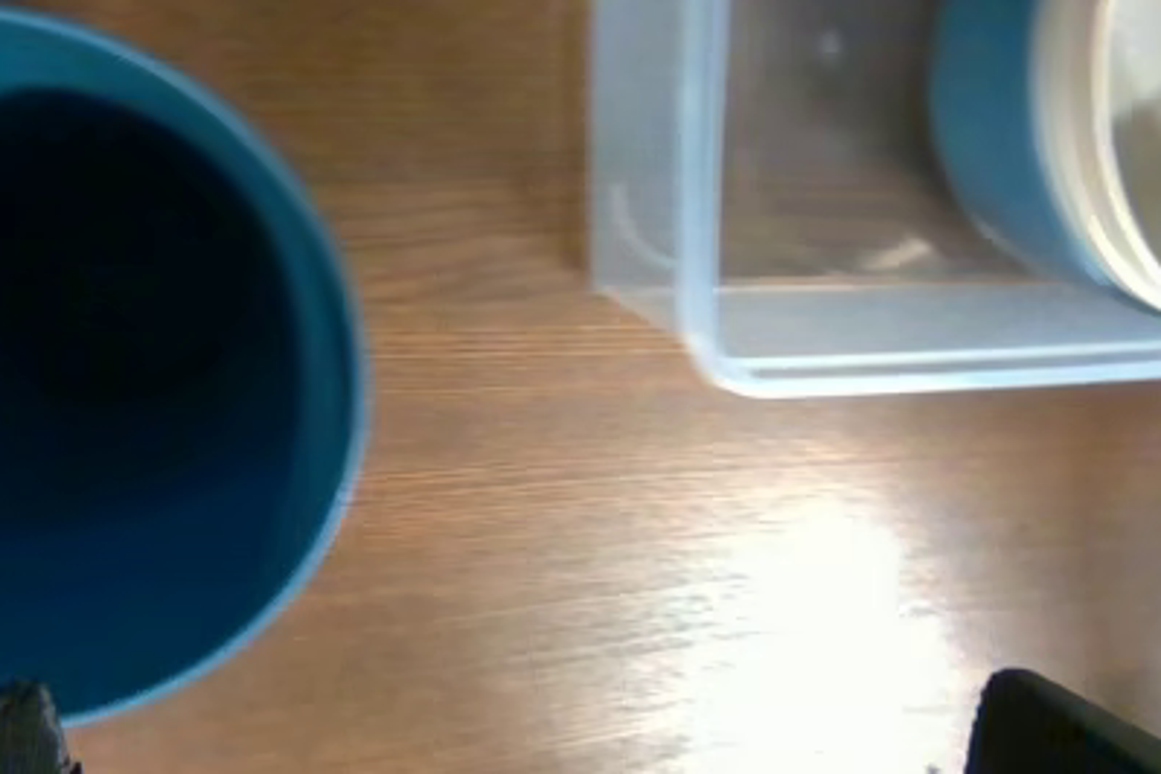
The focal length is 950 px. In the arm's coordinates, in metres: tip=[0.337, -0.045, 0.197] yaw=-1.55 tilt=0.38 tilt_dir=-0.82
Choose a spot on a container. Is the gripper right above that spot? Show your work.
Container: at (790, 245)
Where the gripper would land: (333, 363)
Offset right in the picture ≈ 0.158 m
Offset up in the picture ≈ 0.035 m
Picture right, in the arm's axes = (cos(yaw), sin(yaw)) = (cos(-1.55), sin(-1.55)) = (0.021, -1.000)
Picture up, in the arm's axes = (-sin(yaw), cos(yaw)) = (1.000, 0.021)
Move = offset right × picture right + offset up × picture up = 0.158 × (0.021, -1.000) + 0.035 × (1.000, 0.021) = (0.038, -0.157) m
Goal = tip + move = (0.337, -0.045) + (0.038, -0.157) = (0.375, -0.202) m
Distance to move = √(0.038² + (-0.157)²) = 0.162 m
Lined up (within 0.02 m)? 0.162 ≥ 0.02, so no
